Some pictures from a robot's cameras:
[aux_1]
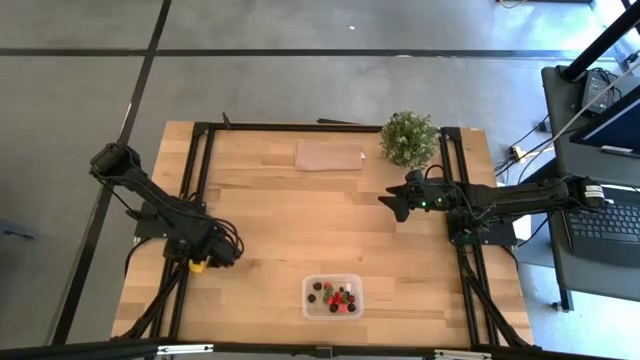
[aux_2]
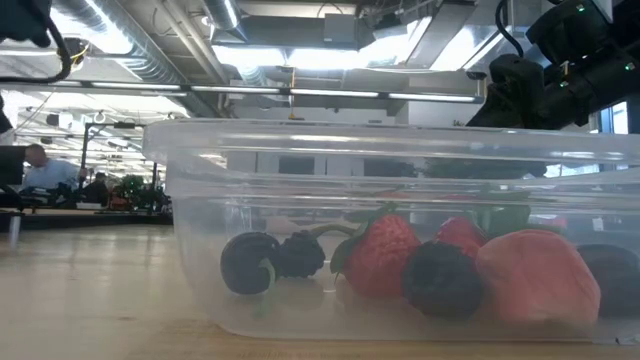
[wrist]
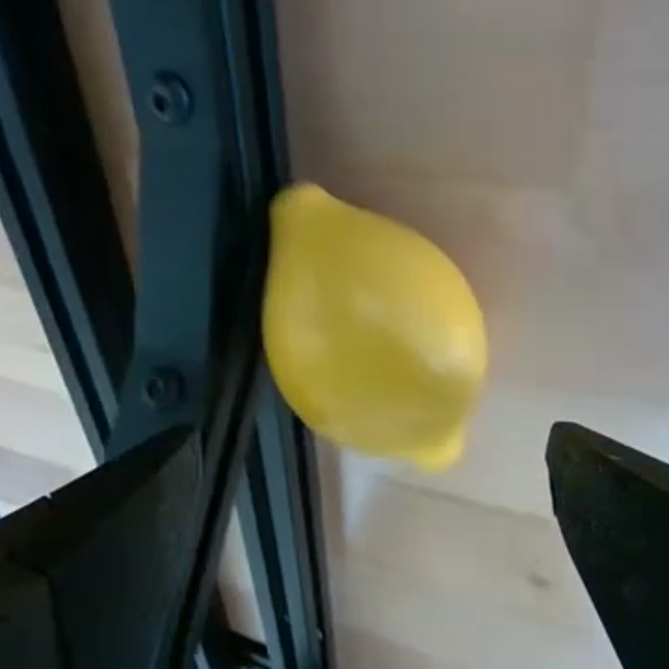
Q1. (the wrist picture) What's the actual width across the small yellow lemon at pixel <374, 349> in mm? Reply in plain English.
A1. Approximately 44 mm.

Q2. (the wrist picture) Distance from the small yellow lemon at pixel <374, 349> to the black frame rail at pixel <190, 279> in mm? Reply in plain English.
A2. About 34 mm.

